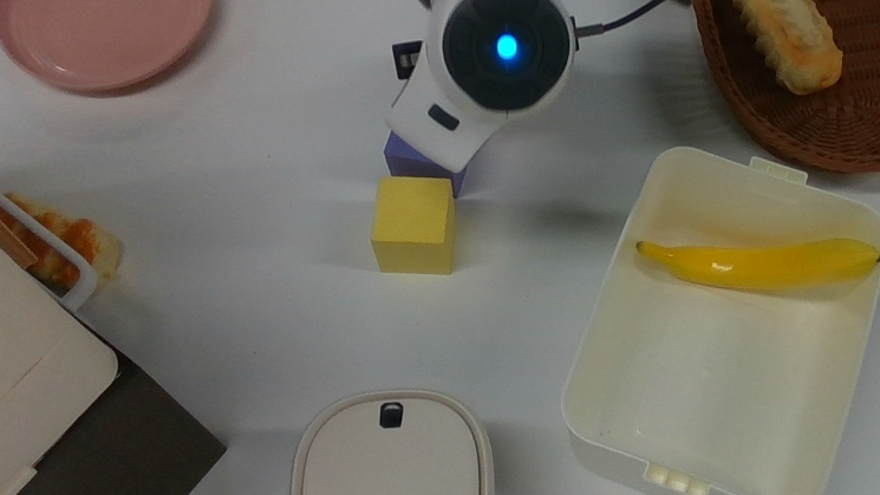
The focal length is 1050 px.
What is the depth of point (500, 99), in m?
0.579
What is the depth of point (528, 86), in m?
0.577
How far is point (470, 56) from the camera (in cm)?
56.6
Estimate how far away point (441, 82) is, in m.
0.585
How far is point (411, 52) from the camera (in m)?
0.804
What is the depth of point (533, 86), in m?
0.577
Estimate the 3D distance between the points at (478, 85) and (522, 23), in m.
0.041
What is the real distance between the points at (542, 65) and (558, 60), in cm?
0.9
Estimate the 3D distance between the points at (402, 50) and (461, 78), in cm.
24.8
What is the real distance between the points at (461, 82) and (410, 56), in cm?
24.7
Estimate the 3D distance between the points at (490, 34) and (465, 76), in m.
0.026
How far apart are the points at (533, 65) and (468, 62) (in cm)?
3.5
